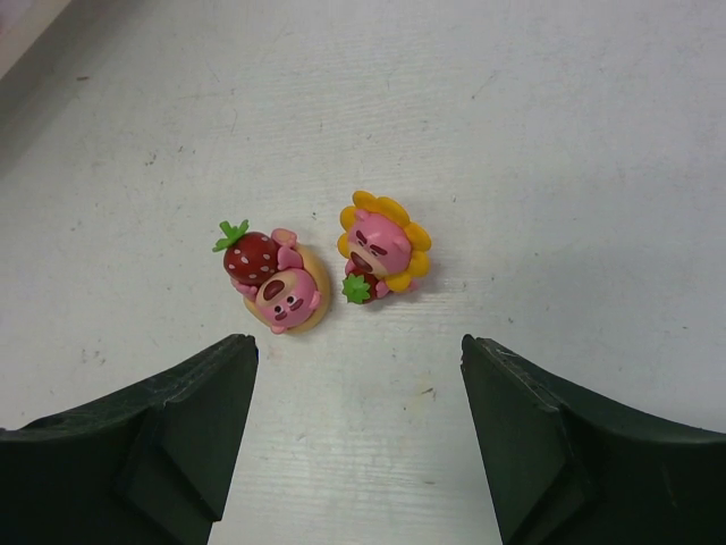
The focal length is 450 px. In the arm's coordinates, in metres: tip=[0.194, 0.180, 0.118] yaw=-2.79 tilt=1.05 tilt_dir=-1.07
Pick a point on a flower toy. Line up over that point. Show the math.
Flower toy: pixel (383, 246)
Going straight down, the gripper lands at: (405, 334)
Offset right in the picture ~ -0.003 m
Offset up in the picture ~ 0.042 m
Picture right, in the arm's axes = (cos(yaw), sin(yaw)) = (cos(-2.79), sin(-2.79)) = (-0.939, -0.344)
Picture up, in the arm's axes = (-sin(yaw), cos(yaw)) = (0.344, -0.939)
Move = offset right * picture right + offset up * picture up = -0.003 * (-0.939, -0.344) + 0.042 * (0.344, -0.939) = (0.017, -0.038) m
Target = tip + move = (0.194, 0.180) + (0.017, -0.038) = (0.211, 0.142) m
Distance to move = sqrt(0.017**2 + (-0.038)**2) = 0.042 m
Lined up before the move (within 0.02 m)? 0.042 >= 0.02, so no
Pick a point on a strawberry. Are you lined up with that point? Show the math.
Strawberry: pixel (251, 252)
Going straight down, the gripper lands at: (405, 334)
Offset right in the picture ~ -0.076 m
Offset up in the picture ~ 0.044 m
Picture right, in the arm's axes = (cos(yaw), sin(yaw)) = (cos(-2.79), sin(-2.79)) = (-0.939, -0.344)
Picture up, in the arm's axes = (-sin(yaw), cos(yaw)) = (0.344, -0.939)
Move = offset right * picture right + offset up * picture up = -0.076 * (-0.939, -0.344) + 0.044 * (0.344, -0.939) = (0.086, -0.015) m
Target = tip + move = (0.194, 0.180) + (0.086, -0.015) = (0.280, 0.165) m
Distance to move = sqrt(0.086**2 + (-0.015)**2) = 0.087 m
Lined up (within 0.02 m)? 0.087 >= 0.02, so no
